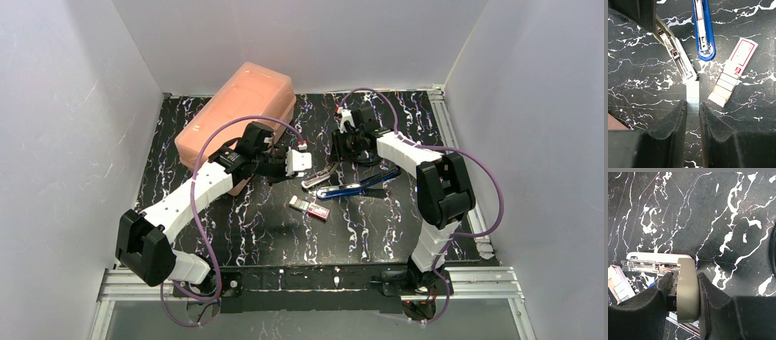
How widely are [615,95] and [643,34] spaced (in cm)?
16.4

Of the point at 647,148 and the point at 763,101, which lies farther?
the point at 763,101

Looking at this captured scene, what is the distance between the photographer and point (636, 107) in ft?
1.183

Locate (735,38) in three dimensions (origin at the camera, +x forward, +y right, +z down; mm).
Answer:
(297, 85, -90)

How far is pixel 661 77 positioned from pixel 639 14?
149 millimetres

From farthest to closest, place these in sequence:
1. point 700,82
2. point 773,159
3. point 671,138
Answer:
point 700,82, point 671,138, point 773,159

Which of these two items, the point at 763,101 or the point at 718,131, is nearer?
the point at 718,131

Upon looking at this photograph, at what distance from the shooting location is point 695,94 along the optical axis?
0.143m

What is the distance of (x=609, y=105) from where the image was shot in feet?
1.258

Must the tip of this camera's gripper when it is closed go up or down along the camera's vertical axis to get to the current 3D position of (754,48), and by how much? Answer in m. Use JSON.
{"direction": "up", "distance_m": 0.082}

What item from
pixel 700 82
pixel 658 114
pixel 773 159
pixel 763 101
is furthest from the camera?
pixel 658 114

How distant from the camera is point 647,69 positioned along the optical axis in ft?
1.157

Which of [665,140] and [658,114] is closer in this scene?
[665,140]

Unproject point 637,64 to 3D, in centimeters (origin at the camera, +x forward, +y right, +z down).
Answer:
(36.0, -12.8, -4.6)

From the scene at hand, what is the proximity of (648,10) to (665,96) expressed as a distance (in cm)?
17.8

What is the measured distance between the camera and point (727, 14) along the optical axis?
0.301 metres

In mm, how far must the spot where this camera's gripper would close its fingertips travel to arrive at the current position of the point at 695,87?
17

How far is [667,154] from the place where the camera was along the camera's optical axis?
5.2 cm

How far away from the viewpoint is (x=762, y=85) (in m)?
0.283

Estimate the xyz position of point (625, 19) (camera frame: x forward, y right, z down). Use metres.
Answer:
(0.370, -0.163, -0.156)

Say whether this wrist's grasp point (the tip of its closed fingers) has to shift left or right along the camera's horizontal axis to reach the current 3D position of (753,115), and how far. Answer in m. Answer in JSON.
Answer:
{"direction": "right", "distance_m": 0.117}

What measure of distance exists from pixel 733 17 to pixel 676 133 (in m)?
0.289

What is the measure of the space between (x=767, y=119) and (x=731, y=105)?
70mm

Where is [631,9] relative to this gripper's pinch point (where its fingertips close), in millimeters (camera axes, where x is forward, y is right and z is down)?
(65, -86, -124)

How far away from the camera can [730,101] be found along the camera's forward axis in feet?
0.983

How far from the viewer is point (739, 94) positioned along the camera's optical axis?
295mm

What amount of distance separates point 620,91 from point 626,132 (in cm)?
37.7
